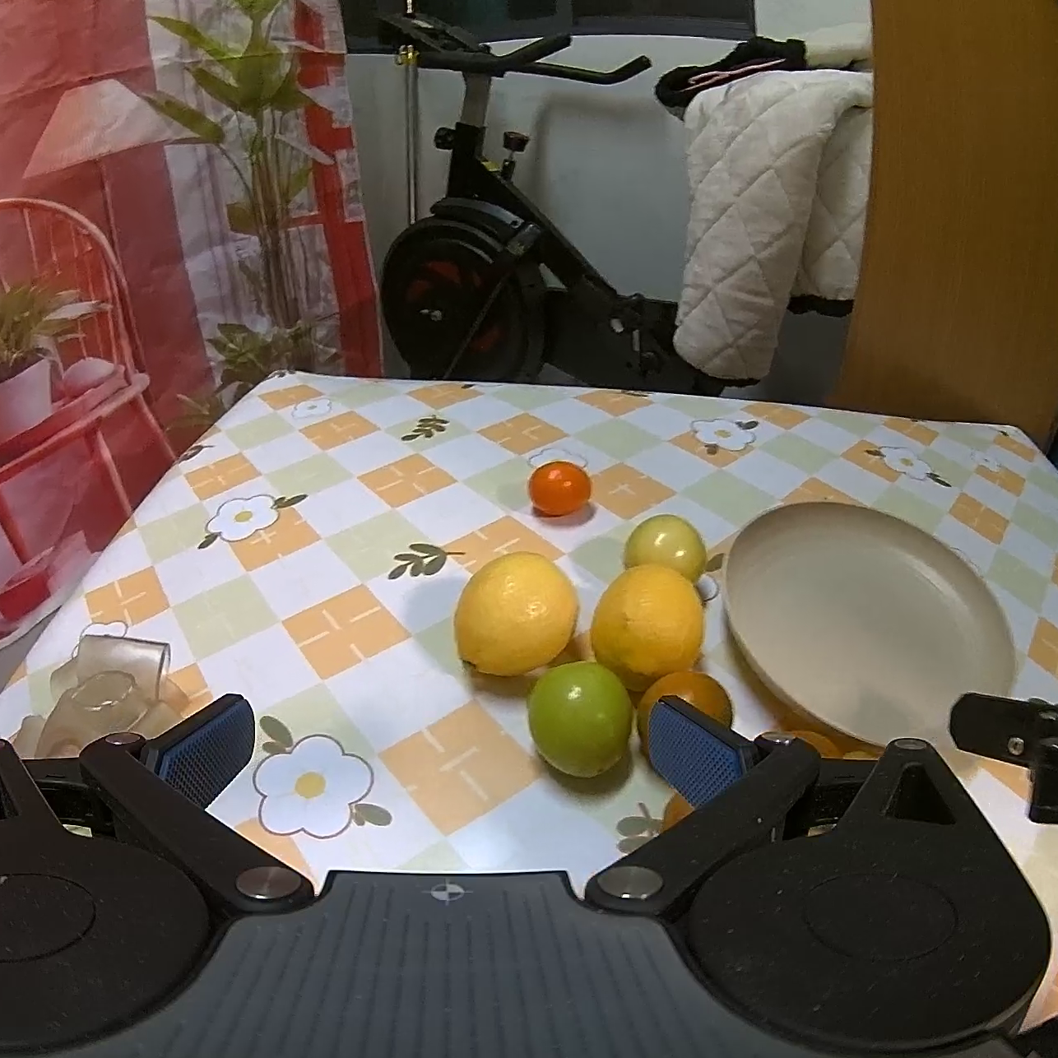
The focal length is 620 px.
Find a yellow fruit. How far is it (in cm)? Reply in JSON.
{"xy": [515, 614], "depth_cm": 27.7}
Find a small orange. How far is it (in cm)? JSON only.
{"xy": [556, 488], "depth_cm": 38.5}
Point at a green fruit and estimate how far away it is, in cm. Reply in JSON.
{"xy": [579, 707], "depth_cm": 24.1}
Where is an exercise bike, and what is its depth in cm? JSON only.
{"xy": [470, 306], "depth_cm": 127.5}
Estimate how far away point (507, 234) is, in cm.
112.4
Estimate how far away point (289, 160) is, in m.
0.855
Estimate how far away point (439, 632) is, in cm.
33.2
